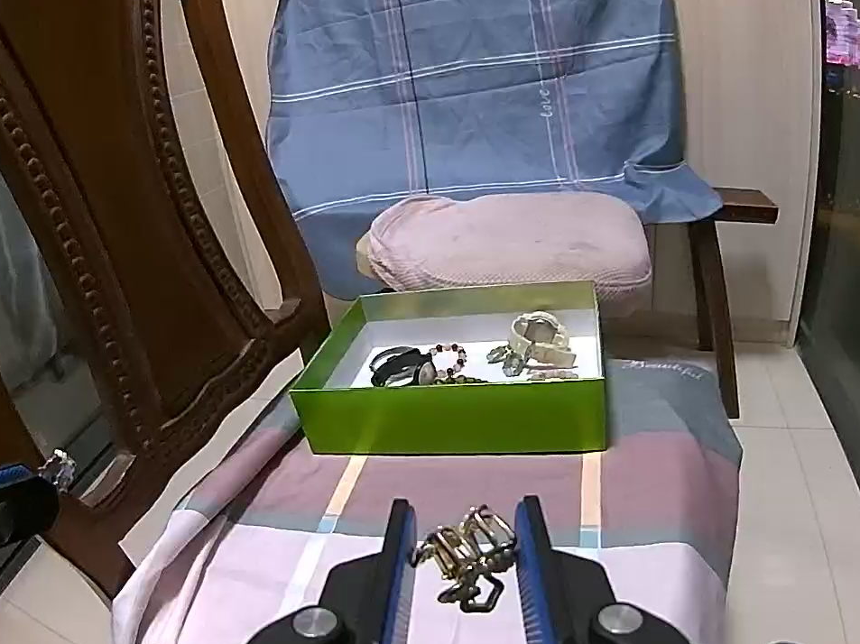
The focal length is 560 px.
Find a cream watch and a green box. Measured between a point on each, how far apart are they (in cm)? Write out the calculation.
Cream watch: at (543, 339), depth ≈ 60.7 cm
Green box: at (451, 427), depth ≈ 47.0 cm
Difference in the image plane ≈ 12.8 cm
Depth difference = 60.7 − 47.0 = 13.7 cm
Straight-line distance = √(difference in the image plane² + depth difference²) = √(12.8² + 13.7²) = 18.7 cm
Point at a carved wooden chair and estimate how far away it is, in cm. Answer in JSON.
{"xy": [54, 151], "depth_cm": 30.4}
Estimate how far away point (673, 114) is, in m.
1.06
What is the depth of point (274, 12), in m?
1.13
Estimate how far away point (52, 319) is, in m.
1.31
